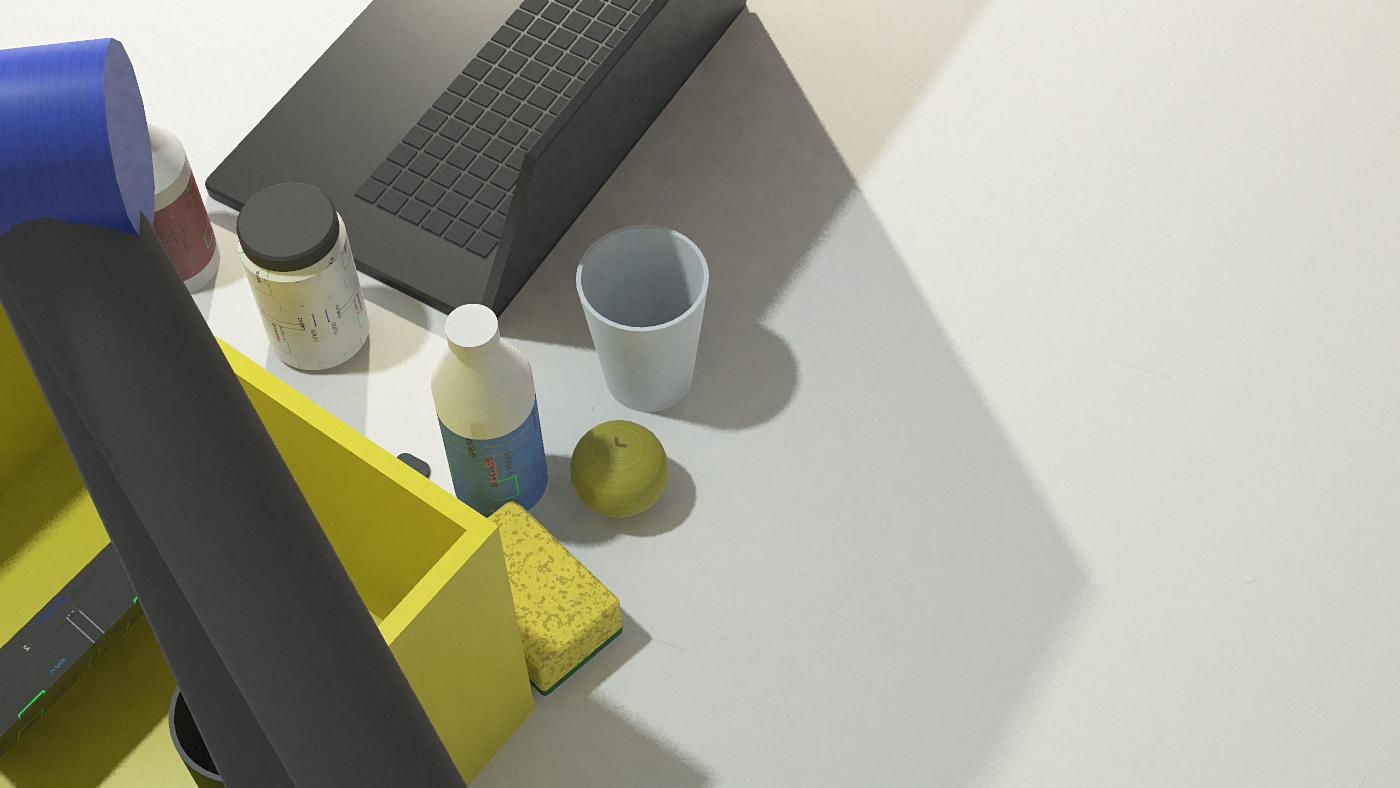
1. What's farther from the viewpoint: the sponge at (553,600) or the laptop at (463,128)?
The laptop
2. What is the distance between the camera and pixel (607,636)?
Approx. 1.21m
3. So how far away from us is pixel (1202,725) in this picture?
Approx. 1.18m
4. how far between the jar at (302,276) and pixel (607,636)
Approx. 0.29m
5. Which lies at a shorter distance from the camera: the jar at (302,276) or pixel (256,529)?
Pixel (256,529)
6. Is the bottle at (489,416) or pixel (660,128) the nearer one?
The bottle at (489,416)
